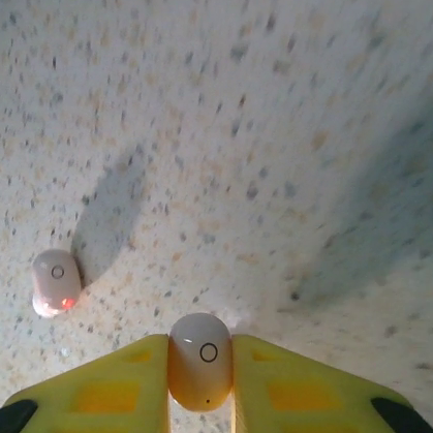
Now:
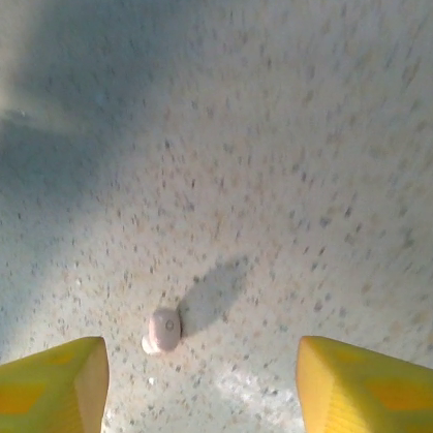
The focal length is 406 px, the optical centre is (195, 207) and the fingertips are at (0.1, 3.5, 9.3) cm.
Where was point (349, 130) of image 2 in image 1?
out of view
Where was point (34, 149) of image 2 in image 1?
out of view
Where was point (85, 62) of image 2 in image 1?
out of view
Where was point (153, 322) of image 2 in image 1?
[35, 273]
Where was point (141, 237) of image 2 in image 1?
[11, 162]
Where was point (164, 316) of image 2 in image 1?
[49, 261]
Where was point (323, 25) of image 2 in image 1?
out of view
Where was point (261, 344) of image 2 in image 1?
[185, 270]
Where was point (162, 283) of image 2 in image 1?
[48, 218]
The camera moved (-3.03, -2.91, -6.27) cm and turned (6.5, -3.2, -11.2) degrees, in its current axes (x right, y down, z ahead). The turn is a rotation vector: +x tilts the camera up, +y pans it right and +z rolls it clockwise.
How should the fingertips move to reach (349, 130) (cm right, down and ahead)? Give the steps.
Match in image 1: out of view, so can't triangulate
Depth by eye ≈ 16.2 cm
Right of the camera = (x − centre x) × depth ÷ focal length = (349 − 195) × 16.2 ÷ 406 = 6.1 cm
Down from the camera = (y − centre y) × depth ÷ focal length = (130 − 207) × 16.2 ÷ 406 = -3.1 cm
From the fingertips = (right, down, depth) − fingertips = (6.1, -3.1, 16.2) − (0.1, 3.5, 9.3) = (6.0, -6.6, 6.9) cm
Is that point where the fingertips would close? no
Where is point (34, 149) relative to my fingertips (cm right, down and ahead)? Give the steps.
Match in image 1: out of view, so can't triangulate
Depth by eye ≈ 30.6 cm
Right of the camera = (x − centre x) × depth ÷ focal length = (34 − 195) × 30.6 ÷ 406 = -12.1 cm
Down from the camera = (y − centre y) × depth ÷ focal length = (149 − 207) × 30.6 ÷ 406 = -4.4 cm
From the fingertips = (right, down, depth) − fingertips = (-12.1, -4.4, 30.6) − (0.1, 3.5, 9.3) = (-12.2, -7.9, 21.3) cm
Is that point where the fingertips would close? no
